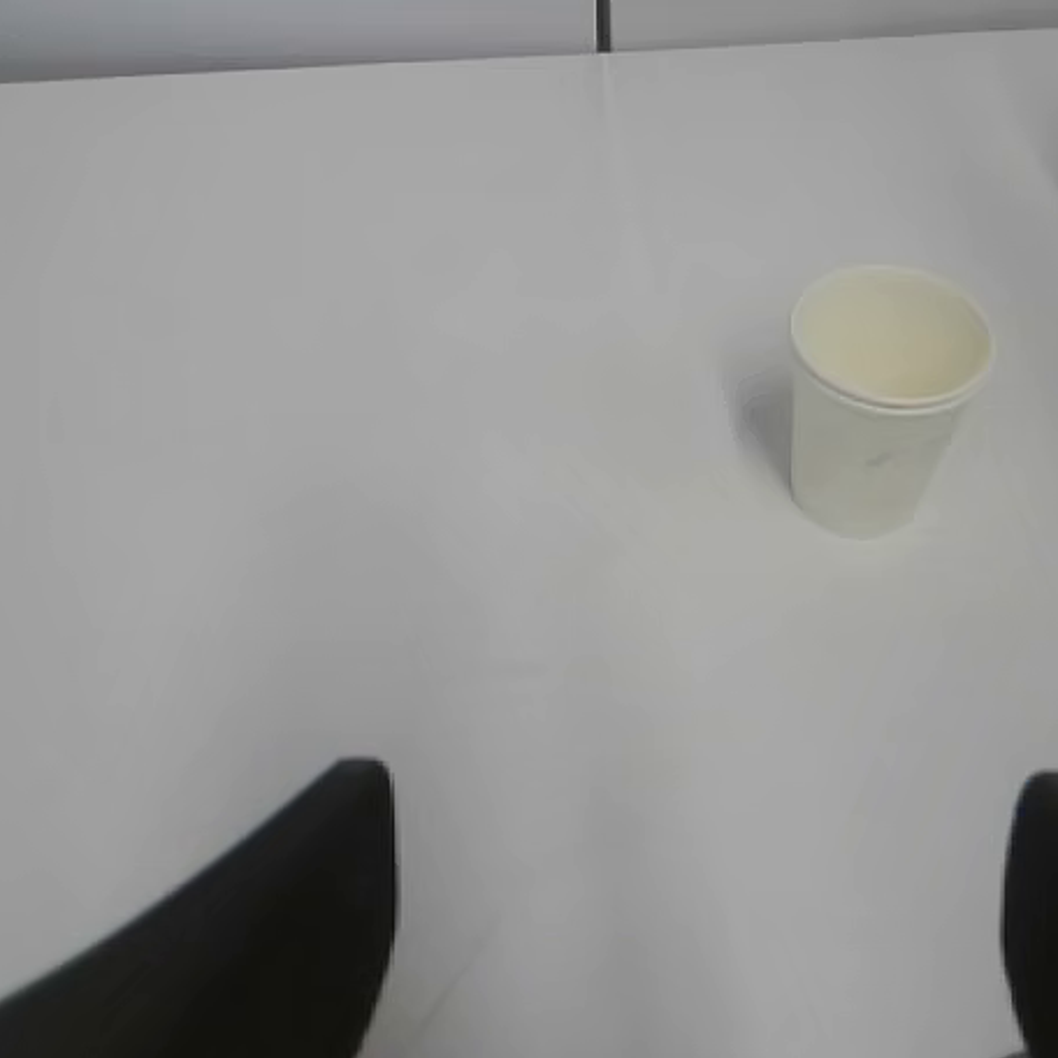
estimated depth of the cup = 0.424 m.
the cup major axis length = 0.098 m.
width of the cup in scene = 0.060 m.
